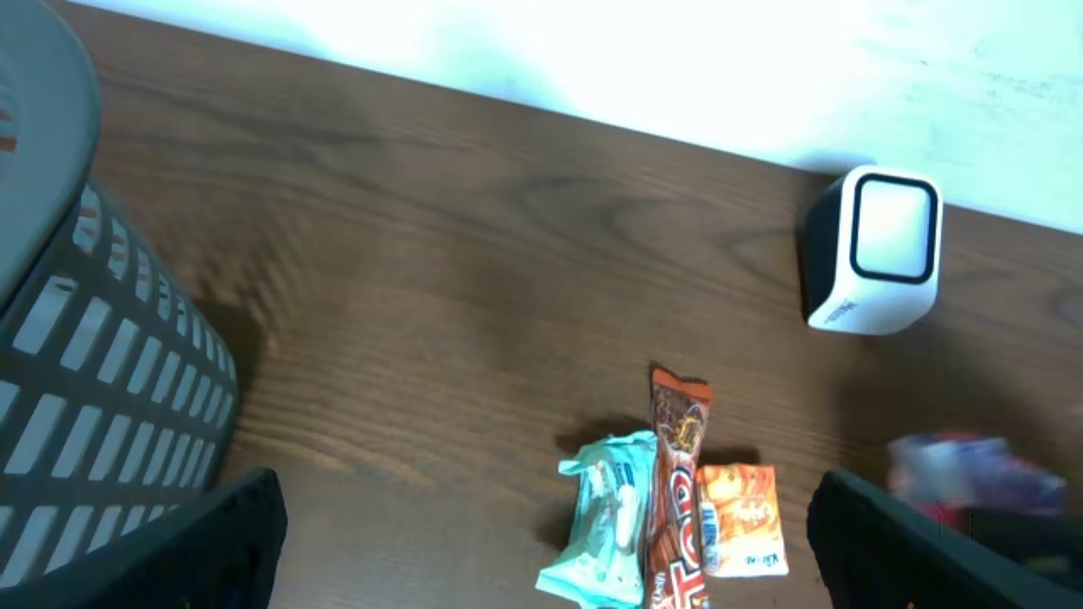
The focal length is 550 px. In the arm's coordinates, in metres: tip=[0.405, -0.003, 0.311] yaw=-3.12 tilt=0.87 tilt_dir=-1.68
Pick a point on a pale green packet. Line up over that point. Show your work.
Pale green packet: pixel (596, 574)
Where the gripper would land: (473, 528)
Offset right in the picture ≈ 0.078 m
Offset up in the picture ≈ -0.028 m
Picture right, in the arm's axes = (cos(yaw), sin(yaw)) = (cos(-3.12), sin(-3.12)) = (-1.000, -0.022)
Picture up, in the arm's axes = (-sin(yaw), cos(yaw)) = (0.022, -1.000)
Move = offset right × picture right + offset up × picture up = 0.078 × (-1.000, -0.022) + (-0.028) × (0.022, -1.000) = (-0.079, 0.026) m
Target = tip + move = (0.405, -0.003) + (-0.079, 0.026) = (0.326, 0.023) m
Distance to move = √((-0.079)² + 0.026²) = 0.083 m
Already lined up (within 0.02 m)? 0.083 ≥ 0.02, so no
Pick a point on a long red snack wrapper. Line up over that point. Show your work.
Long red snack wrapper: pixel (682, 396)
Where the gripper would land: (473, 528)
Offset right in the picture ≈ 0.159 m
Offset up in the picture ≈ 0.099 m
Picture right, in the arm's axes = (cos(yaw), sin(yaw)) = (cos(-3.12), sin(-3.12)) = (-1.000, -0.022)
Picture up, in the arm's axes = (-sin(yaw), cos(yaw)) = (0.022, -1.000)
Move = offset right × picture right + offset up × picture up = 0.159 × (-1.000, -0.022) + 0.099 × (0.022, -1.000) = (-0.157, -0.102) m
Target = tip + move = (0.405, -0.003) + (-0.157, -0.102) = (0.248, -0.105) m
Distance to move = √((-0.157)² + (-0.102)²) = 0.187 m
Already lined up (within 0.02 m)? 0.187 ≥ 0.02, so no
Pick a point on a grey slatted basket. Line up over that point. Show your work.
Grey slatted basket: pixel (119, 371)
Where the gripper would land: (473, 528)
Offset right in the picture ≈ -0.157 m
Offset up in the picture ≈ 0.056 m
Picture right, in the arm's axes = (cos(yaw), sin(yaw)) = (cos(-3.12), sin(-3.12)) = (-1.000, -0.022)
Picture up, in the arm's axes = (-sin(yaw), cos(yaw)) = (0.022, -1.000)
Move = offset right × picture right + offset up × picture up = -0.157 × (-1.000, -0.022) + 0.056 × (0.022, -1.000) = (0.158, -0.053) m
Target = tip + move = (0.405, -0.003) + (0.158, -0.053) = (0.563, -0.056) m
Distance to move = √(0.158² + (-0.053)²) = 0.167 m
Already lined up (within 0.02 m)? 0.167 ≥ 0.02, so no
